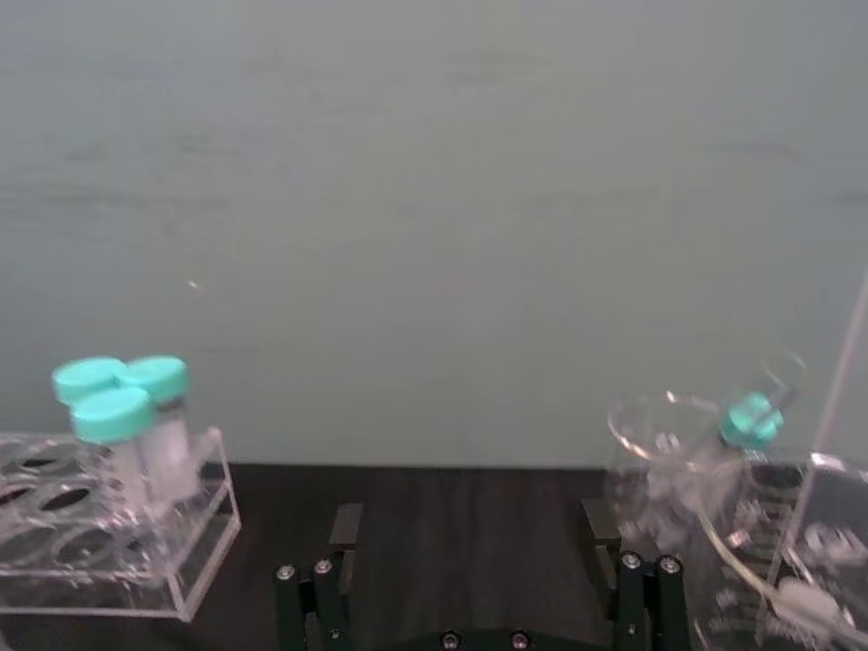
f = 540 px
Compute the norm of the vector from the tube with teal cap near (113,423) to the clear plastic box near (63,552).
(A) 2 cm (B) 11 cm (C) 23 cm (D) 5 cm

B

